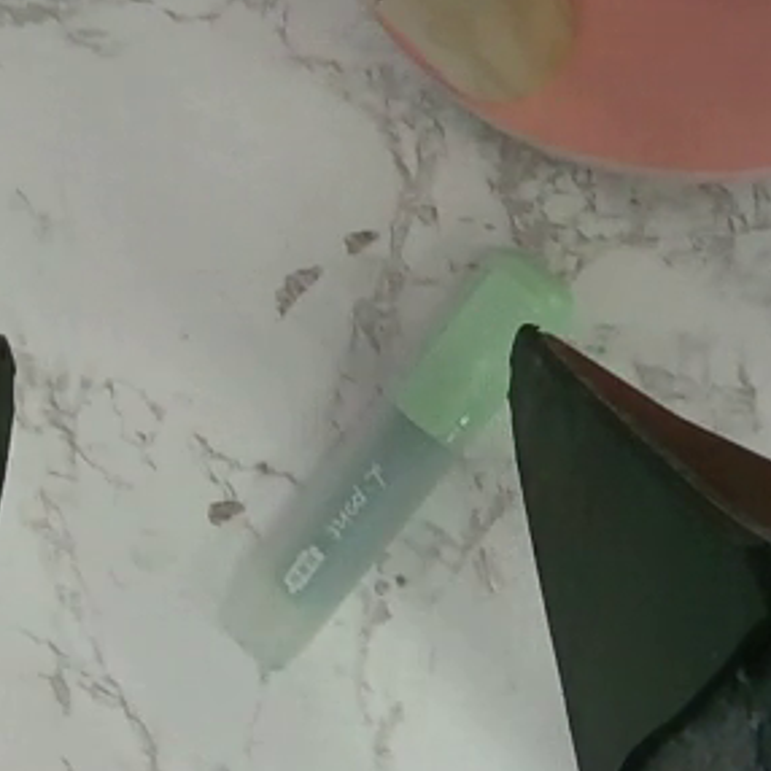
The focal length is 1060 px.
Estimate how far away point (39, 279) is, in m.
0.307
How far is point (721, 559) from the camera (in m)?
0.080
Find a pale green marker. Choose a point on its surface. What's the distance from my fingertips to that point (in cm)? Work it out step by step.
Where the fingertips would meet: at (256, 363), depth ≈ 14.9 cm
Pale green marker: at (381, 470), depth ≈ 24.8 cm
Ahead = object depth − fingertip depth = 24.8 − 14.9 = 9.9 cm
Right of the fingertips ≈ 2.8 cm
Down from the fingertips ≈ 3.8 cm
Distance = √(ahead² + right² + down²) = √(9.9² + 2.8² + 3.8²) = 11.0 cm
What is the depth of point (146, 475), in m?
0.289
